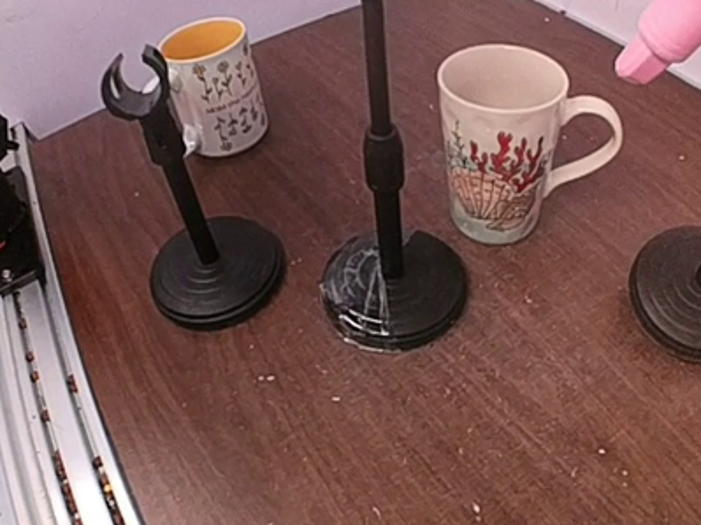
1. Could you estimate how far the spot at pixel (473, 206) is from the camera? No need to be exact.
0.45 meters
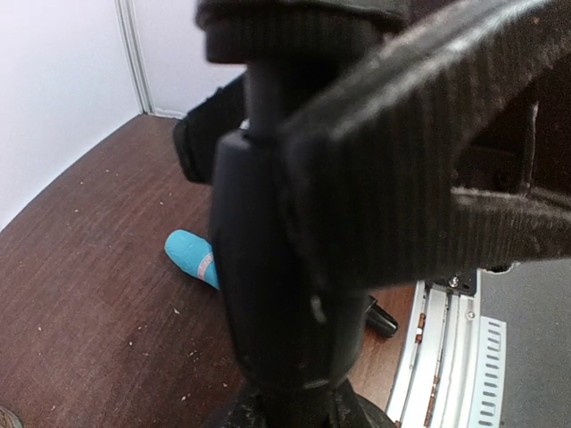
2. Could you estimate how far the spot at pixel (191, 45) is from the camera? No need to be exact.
0.57 meters
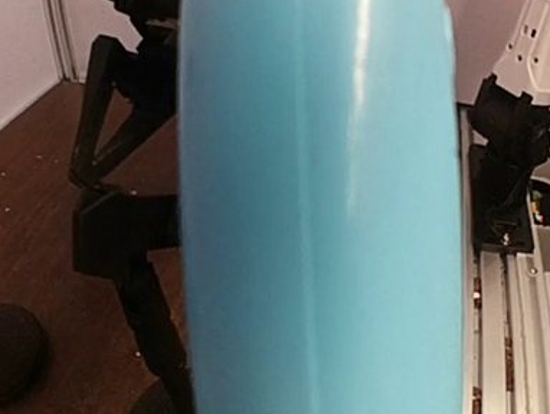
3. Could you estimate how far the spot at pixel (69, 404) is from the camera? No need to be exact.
0.37 meters
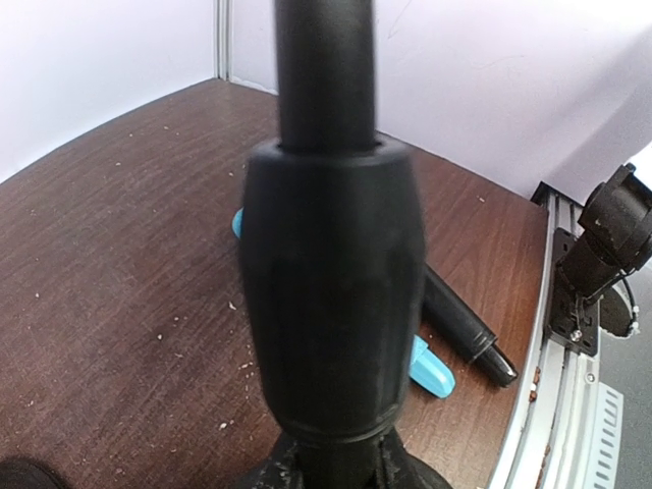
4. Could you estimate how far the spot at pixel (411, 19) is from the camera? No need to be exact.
0.46 meters
